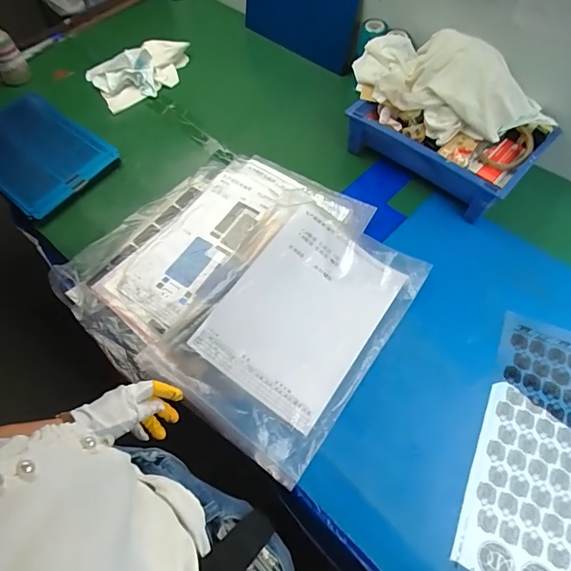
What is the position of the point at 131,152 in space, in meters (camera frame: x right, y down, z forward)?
(-0.308, -0.267, 0.825)

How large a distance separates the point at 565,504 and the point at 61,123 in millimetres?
1005

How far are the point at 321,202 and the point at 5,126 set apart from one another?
2.123ft

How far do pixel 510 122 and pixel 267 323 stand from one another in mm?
534

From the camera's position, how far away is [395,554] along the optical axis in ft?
1.705

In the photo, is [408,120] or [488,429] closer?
[488,429]

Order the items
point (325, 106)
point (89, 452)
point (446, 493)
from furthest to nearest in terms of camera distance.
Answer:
point (325, 106) > point (446, 493) > point (89, 452)

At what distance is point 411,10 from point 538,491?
90.5 cm

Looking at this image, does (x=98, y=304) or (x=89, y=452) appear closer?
(x=89, y=452)

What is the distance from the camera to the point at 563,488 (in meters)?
0.553

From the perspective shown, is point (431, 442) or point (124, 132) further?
point (124, 132)

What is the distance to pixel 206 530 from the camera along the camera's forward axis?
389 millimetres

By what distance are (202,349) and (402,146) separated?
506mm

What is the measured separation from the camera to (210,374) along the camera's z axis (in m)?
0.604

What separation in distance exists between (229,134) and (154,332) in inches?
24.23

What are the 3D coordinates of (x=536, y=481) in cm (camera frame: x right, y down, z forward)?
(31.3, 24.5, 55.8)

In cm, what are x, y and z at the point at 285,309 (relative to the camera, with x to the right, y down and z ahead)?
(-0.1, 3.7, 65.3)

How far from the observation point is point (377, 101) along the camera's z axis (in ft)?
2.675

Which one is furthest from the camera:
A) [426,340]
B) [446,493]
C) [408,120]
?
[408,120]

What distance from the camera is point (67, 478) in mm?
253

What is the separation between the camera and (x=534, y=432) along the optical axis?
585 mm

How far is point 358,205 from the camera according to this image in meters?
0.760

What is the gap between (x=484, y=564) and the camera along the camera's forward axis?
20.16 inches
